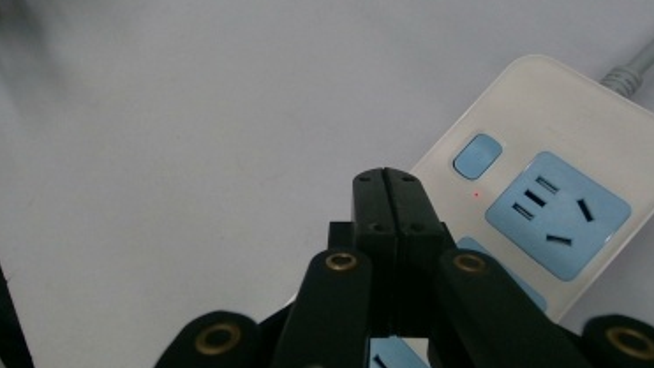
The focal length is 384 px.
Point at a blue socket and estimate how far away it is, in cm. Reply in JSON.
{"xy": [557, 212], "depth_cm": 12.8}
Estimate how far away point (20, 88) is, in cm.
28.0
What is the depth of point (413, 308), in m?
0.078
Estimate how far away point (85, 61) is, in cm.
26.8
